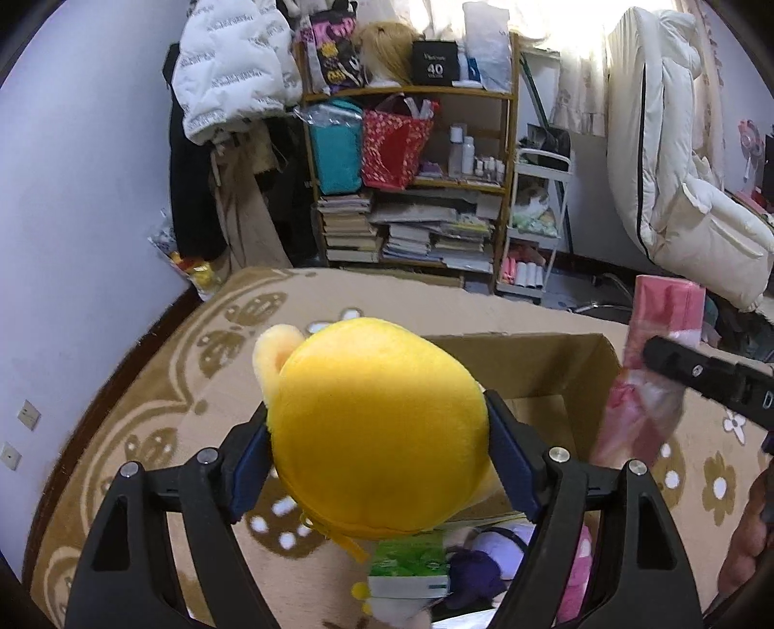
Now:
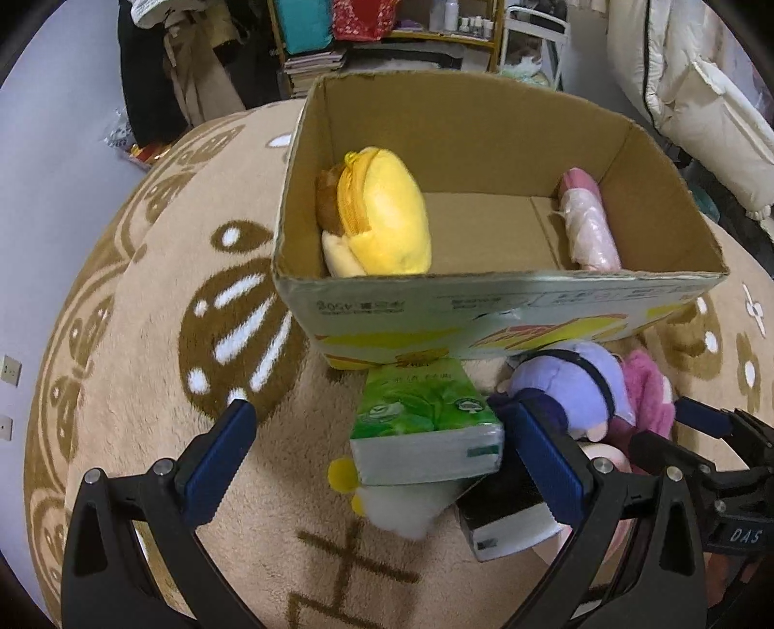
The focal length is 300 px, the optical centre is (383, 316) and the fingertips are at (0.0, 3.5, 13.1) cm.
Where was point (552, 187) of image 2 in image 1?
[530, 391]
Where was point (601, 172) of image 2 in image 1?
[572, 374]
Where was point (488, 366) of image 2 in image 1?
[461, 531]
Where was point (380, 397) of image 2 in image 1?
[386, 554]
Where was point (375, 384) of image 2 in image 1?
[384, 545]
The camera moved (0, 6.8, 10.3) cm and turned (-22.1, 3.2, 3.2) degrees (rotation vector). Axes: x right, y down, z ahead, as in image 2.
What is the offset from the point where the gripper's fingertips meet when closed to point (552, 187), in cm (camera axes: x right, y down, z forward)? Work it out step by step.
Match in image 1: (530, 391)
Lens distortion: too large to triangulate
Depth by eye ≈ 21.7 cm
Right of the camera ≈ 15.1 cm
Down from the camera ≈ -11.4 cm
Offset = (right, down, depth) − fingertips = (15.1, -11.4, 21.7) − (0.0, 3.5, 13.1) = (15.1, -14.9, 8.6) cm
Would the fingertips close on that exact spot? no
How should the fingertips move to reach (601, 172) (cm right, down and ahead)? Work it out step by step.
Match in image 1: (572, 374)
Lens distortion: too large to triangulate
Depth by eye ≈ 18.8 cm
Right of the camera ≈ 19.3 cm
Down from the camera ≈ -12.7 cm
Offset = (right, down, depth) − fingertips = (19.3, -12.7, 18.8) − (0.0, 3.5, 13.1) = (19.3, -16.2, 5.7) cm
Would the fingertips close on that exact spot? no
